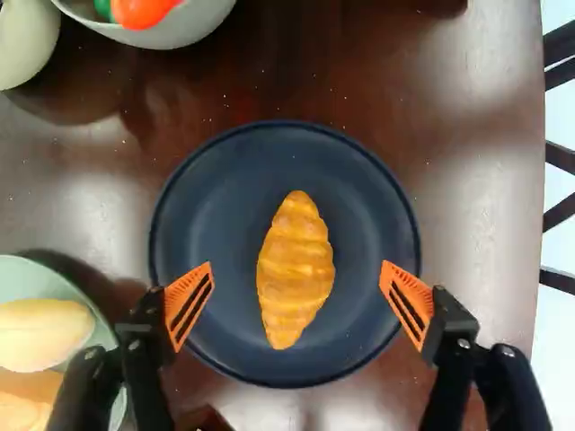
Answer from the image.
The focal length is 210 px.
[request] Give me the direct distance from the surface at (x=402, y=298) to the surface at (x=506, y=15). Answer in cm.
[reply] approx 26.6 centimeters
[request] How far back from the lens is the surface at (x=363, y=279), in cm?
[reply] Maybe 20.9 centimeters.
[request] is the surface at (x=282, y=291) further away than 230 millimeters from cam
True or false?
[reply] false
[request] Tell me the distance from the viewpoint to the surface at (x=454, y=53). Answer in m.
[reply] The depth is 0.182 meters.
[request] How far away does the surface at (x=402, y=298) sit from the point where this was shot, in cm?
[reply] The depth is 14.2 centimeters.
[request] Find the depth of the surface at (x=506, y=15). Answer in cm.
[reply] It's about 17.5 centimeters away.
